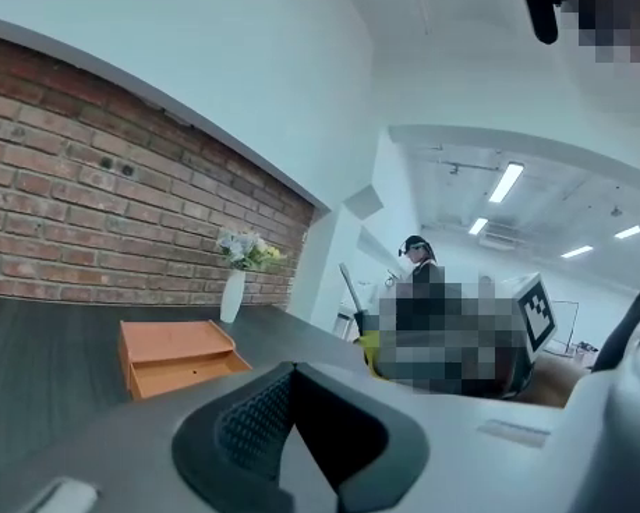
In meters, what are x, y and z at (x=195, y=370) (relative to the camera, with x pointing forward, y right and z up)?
(0.385, -0.274, -0.258)

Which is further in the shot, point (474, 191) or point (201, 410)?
point (474, 191)

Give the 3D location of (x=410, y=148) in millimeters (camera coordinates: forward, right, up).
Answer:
(2744, 1298, 1513)

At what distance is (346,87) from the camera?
3.792ft

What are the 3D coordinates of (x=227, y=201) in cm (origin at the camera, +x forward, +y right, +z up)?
(81.7, -38.1, 23.7)

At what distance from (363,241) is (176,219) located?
1.818m

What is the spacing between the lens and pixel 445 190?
3.546m

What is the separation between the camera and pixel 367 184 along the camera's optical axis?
49.10 inches

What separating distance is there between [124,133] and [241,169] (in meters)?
0.482

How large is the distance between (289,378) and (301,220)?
1238mm

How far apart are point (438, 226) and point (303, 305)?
15.306 feet

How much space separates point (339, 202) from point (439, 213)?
4235mm

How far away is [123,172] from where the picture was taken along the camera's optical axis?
453 millimetres

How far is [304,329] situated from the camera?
94.7cm

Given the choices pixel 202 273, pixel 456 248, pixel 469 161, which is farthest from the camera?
pixel 456 248

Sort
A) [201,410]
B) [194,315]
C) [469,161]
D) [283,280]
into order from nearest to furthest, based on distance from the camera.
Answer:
[201,410], [194,315], [283,280], [469,161]

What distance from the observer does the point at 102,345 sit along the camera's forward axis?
31.0 cm

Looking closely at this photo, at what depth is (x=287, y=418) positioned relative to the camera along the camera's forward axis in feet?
0.294

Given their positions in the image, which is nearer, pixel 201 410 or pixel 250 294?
pixel 201 410

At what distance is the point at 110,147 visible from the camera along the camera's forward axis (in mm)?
400

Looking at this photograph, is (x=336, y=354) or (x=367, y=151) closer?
(x=336, y=354)

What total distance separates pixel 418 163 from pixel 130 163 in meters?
3.531

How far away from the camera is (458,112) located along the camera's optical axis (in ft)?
3.536
